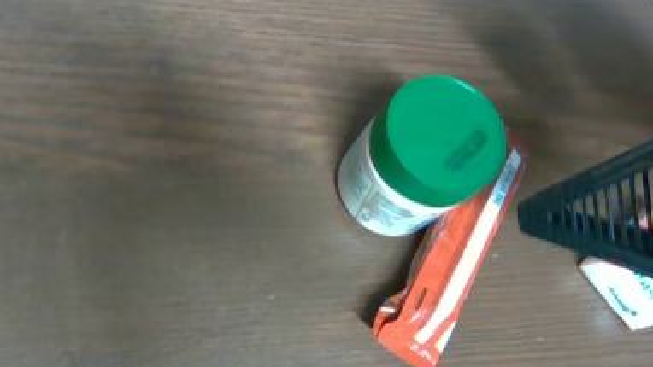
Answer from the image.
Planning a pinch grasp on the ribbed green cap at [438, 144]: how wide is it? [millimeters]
63 mm
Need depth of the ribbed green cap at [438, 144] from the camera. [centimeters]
27.5 cm
